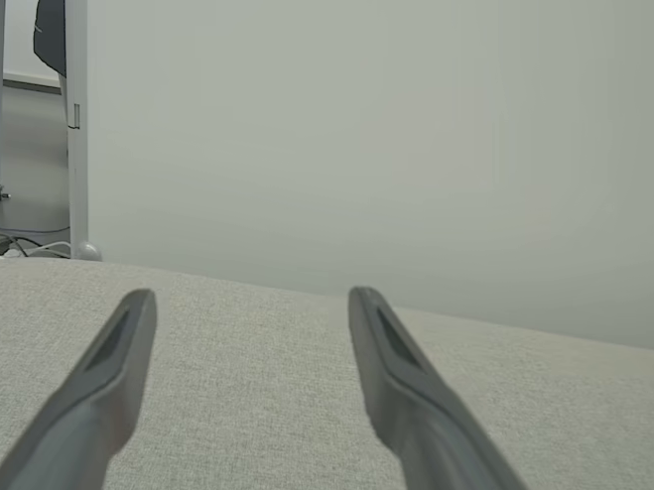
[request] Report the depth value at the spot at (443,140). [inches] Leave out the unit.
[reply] 24.2
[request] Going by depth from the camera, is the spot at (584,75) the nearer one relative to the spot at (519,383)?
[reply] no
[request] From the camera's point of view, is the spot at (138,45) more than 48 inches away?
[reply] no
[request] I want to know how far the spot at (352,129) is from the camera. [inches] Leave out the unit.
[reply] 23.9
